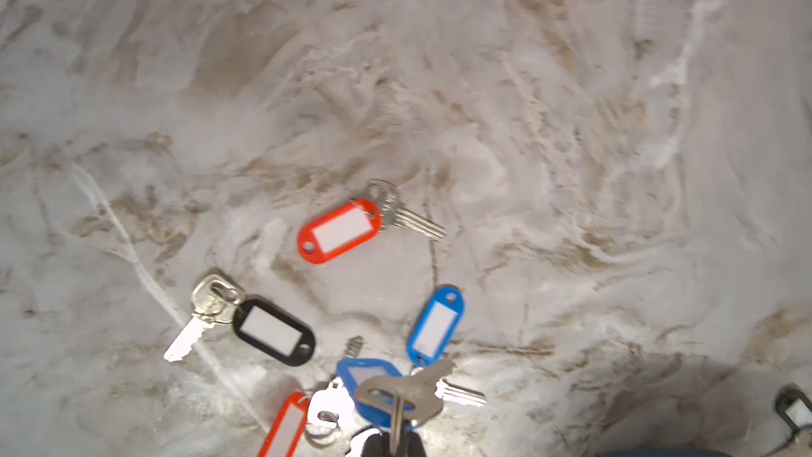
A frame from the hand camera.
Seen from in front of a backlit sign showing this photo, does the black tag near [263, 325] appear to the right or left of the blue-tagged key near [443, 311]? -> left
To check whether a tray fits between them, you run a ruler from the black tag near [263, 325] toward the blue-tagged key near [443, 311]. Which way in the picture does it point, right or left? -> right
